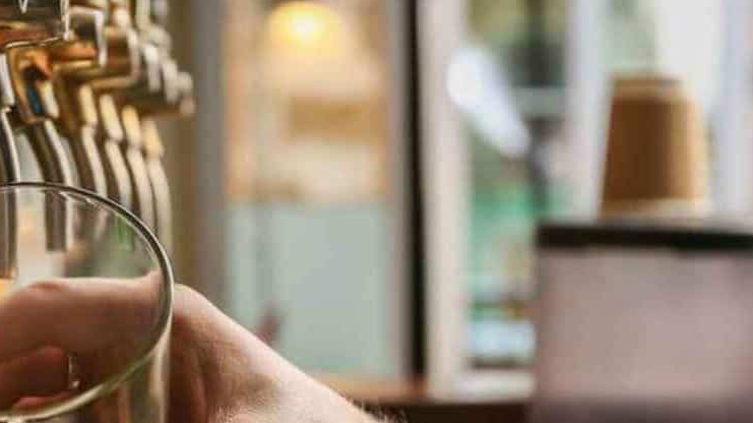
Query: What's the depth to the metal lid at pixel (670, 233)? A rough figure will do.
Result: 171 centimeters
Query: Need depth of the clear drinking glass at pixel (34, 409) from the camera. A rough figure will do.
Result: 70 centimeters
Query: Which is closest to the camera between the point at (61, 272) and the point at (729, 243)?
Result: The point at (61, 272)
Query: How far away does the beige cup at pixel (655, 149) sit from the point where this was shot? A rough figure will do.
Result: 178 centimeters
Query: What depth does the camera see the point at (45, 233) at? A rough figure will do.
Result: 81 centimeters
